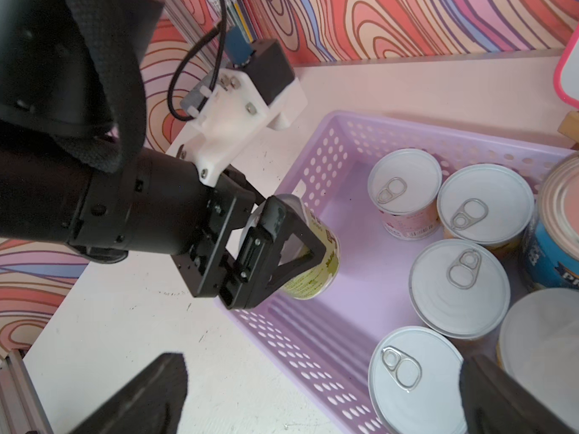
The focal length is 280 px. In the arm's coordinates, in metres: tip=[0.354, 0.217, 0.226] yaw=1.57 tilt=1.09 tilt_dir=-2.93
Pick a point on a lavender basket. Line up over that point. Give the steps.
Lavender basket: at (320, 337)
Where the gripper would land: (405, 394)
Gap right in the image ≈ -0.097 m
Gap up in the image ≈ 0.055 m
Image right, in the arm's axes = (cos(yaw), sin(yaw)) = (cos(1.57), sin(1.57)) = (0.001, 1.000)
Image up, in the arm's axes = (-sin(yaw), cos(yaw)) = (-1.000, 0.001)
Move = gap right × image right + gap up × image up = -0.097 × (0.001, 1.000) + 0.055 × (-1.000, 0.001) = (-0.055, -0.097) m
New position = tip + move = (0.354, 0.217) + (-0.055, -0.097) = (0.299, 0.120) m
Distance to move = √((-0.055)² + (-0.097)²) = 0.112 m
Lined up to begin with (within 0.02 m)? 0.112 ≥ 0.02, so no
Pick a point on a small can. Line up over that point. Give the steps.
Small can: at (486, 203)
Where the gripper would land: (405, 394)
Gap right in the image ≈ 0.093 m
Gap up in the image ≈ 0.136 m
Image right, in the arm's axes = (cos(yaw), sin(yaw)) = (cos(1.57), sin(1.57)) = (0.001, 1.000)
Image up, in the arm's axes = (-sin(yaw), cos(yaw)) = (-1.000, 0.001)
Move = gap right × image right + gap up × image up = 0.093 × (0.001, 1.000) + 0.136 × (-1.000, 0.001) = (-0.136, 0.093) m
New position = tip + move = (0.354, 0.217) + (-0.136, 0.093) = (0.218, 0.310) m
Distance to move = √((-0.136)² + 0.093²) = 0.165 m
Lined up to begin with (within 0.02 m)? 0.165 ≥ 0.02, so no
